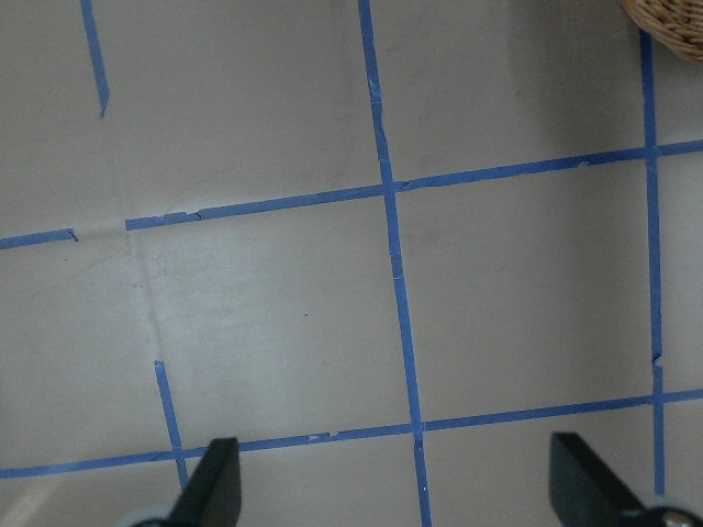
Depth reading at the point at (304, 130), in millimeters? 461 millimetres
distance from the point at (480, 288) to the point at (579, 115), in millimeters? 177 millimetres
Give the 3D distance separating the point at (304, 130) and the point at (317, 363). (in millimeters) 224 millimetres
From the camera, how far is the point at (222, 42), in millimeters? 450 millimetres
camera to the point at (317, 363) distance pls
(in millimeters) 503 millimetres
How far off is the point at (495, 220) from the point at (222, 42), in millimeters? 292 millimetres
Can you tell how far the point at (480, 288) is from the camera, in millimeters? 484 millimetres
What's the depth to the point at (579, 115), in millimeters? 453 millimetres
